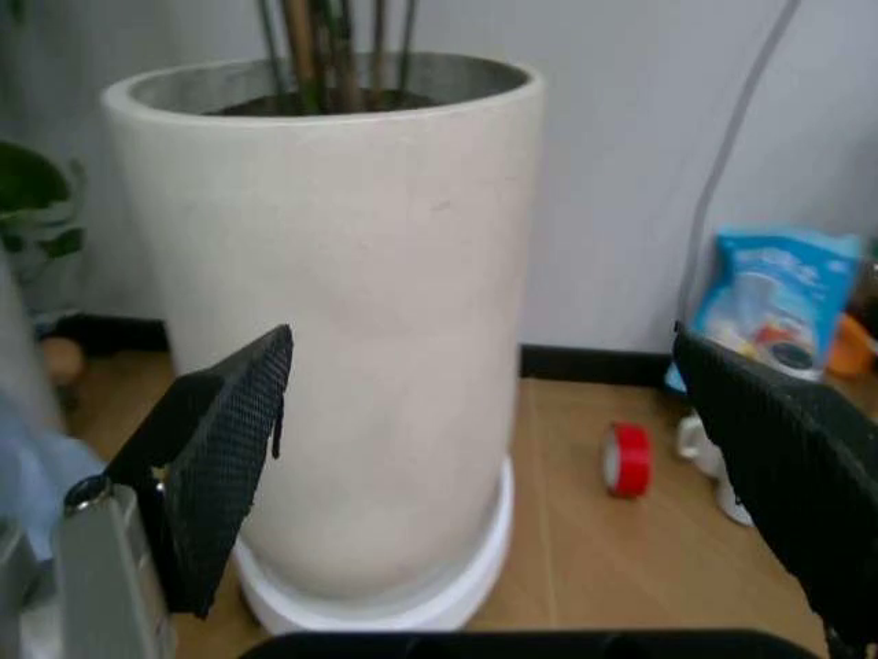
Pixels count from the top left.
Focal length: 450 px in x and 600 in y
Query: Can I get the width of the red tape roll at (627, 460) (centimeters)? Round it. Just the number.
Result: 8
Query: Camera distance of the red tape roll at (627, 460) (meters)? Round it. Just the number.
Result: 0.69
